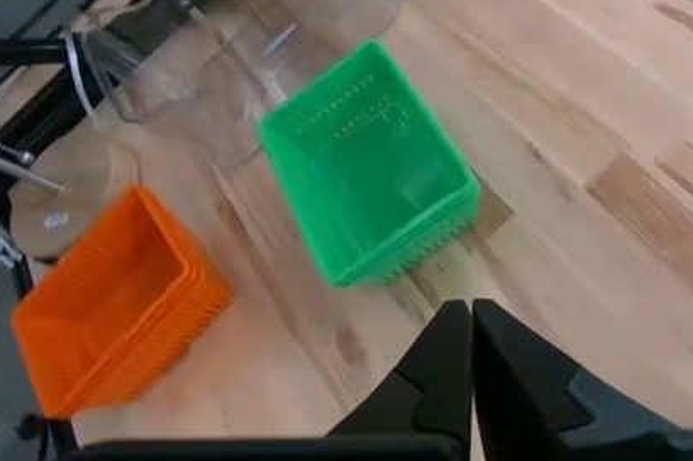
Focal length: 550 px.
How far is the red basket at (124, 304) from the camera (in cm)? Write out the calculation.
Actual size ≈ 12.5 cm
Edge pixels: (55, 264), (168, 369)
Size in pixels = sqrt((168 - 55)^2 + (369 - 264)^2) = 154 px
Depth = focal length * actual size / size in pixels = 550 * 12.5 / 154 = 44.6 cm
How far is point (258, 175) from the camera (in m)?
0.492
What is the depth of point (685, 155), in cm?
35.6
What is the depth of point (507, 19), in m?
0.449
